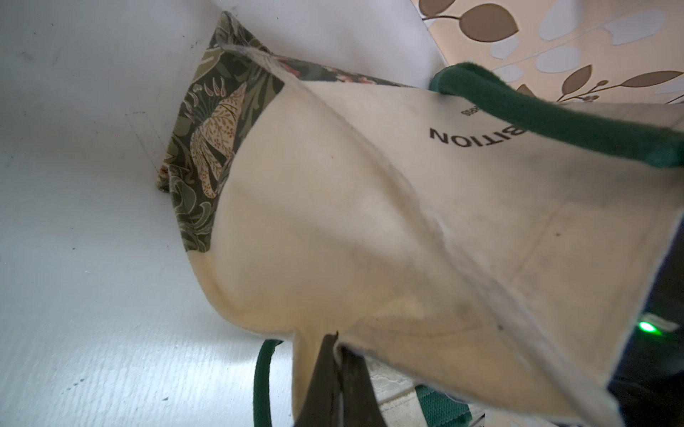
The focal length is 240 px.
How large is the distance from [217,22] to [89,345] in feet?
0.80

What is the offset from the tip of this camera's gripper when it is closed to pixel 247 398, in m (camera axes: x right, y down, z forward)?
(-0.086, 0.108, 0.121)

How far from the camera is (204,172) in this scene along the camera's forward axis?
0.17 m

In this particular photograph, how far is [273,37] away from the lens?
24.1cm

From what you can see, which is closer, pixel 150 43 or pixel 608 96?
pixel 150 43

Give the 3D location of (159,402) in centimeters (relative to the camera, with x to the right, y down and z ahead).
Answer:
(-13.3, 13.0, 17.4)

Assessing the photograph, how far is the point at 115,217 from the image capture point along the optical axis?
16.0cm

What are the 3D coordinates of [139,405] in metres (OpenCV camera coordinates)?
(-0.141, 0.126, 0.167)

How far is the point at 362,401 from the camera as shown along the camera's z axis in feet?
0.21

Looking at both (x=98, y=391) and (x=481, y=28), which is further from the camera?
(x=481, y=28)

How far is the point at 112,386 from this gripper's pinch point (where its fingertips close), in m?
0.17

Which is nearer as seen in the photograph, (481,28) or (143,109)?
(143,109)

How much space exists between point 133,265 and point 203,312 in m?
0.06

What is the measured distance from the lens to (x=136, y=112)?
168mm

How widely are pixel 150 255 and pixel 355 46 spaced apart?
1.071 feet

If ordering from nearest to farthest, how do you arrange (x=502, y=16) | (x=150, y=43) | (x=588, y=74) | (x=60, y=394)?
(x=60, y=394)
(x=150, y=43)
(x=502, y=16)
(x=588, y=74)

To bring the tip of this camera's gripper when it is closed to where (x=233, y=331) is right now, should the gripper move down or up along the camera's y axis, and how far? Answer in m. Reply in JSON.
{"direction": "down", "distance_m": 0.047}

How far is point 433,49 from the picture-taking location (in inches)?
18.78

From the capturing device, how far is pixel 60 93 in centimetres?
14.4

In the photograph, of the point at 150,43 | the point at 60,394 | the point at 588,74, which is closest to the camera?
the point at 60,394

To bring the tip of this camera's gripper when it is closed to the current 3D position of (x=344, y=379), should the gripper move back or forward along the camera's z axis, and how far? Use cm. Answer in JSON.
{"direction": "back", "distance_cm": 2.3}

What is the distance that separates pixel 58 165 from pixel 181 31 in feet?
0.41

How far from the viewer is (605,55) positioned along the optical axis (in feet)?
1.55

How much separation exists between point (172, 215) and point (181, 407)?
138 millimetres

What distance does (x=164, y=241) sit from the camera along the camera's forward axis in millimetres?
177

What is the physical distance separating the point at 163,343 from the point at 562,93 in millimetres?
852

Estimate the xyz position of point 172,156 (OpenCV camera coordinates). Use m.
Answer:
(-0.126, -0.040, 0.179)
